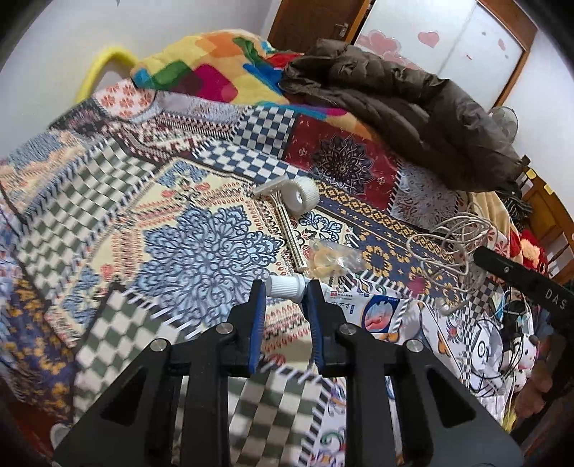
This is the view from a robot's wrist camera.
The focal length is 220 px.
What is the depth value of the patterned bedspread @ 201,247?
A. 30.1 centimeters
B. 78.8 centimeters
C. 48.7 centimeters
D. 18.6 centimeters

D.

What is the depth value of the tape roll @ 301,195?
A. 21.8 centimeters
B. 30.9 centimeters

A.

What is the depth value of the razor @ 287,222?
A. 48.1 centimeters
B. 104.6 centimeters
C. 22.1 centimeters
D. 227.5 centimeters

C.

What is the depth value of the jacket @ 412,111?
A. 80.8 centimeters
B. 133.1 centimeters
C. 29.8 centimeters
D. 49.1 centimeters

C.

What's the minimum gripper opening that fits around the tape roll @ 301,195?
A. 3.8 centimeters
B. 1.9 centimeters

A.

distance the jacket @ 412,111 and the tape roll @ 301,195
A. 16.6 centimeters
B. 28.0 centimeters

B.

